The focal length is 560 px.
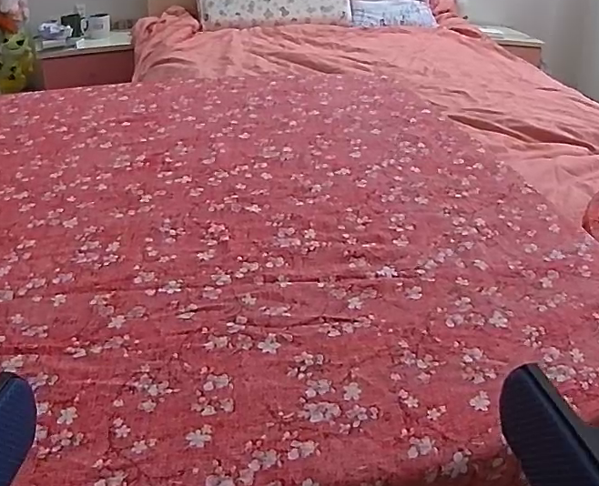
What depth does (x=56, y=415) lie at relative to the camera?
0.23 m

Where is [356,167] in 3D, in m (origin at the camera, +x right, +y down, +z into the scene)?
(0.048, -0.063, 0.465)

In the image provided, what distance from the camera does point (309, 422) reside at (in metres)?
0.24

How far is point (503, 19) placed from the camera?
2.83 metres

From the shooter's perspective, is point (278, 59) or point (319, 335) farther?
point (278, 59)

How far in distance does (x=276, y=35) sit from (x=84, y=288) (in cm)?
193.9

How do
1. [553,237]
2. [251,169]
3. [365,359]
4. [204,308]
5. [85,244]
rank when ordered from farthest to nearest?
[251,169] > [553,237] > [85,244] > [204,308] > [365,359]

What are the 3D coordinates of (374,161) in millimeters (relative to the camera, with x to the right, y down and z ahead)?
(64, -69, 474)

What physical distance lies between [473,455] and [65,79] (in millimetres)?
2248

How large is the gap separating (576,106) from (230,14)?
1394mm

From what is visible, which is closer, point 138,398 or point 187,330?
point 138,398

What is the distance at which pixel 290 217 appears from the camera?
38.8 cm

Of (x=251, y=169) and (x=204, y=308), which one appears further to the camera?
(x=251, y=169)

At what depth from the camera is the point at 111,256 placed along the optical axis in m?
0.34

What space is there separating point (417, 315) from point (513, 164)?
911 millimetres

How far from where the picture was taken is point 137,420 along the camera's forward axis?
230 millimetres

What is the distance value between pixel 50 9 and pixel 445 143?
232.6cm

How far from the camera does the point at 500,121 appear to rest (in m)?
1.37

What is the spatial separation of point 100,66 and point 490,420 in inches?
86.28

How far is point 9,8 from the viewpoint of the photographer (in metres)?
2.01

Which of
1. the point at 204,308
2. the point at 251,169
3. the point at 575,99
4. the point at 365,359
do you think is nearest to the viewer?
the point at 365,359

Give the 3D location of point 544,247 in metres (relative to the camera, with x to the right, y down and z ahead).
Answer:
(0.172, 0.004, 0.368)

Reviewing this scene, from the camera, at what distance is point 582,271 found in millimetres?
343
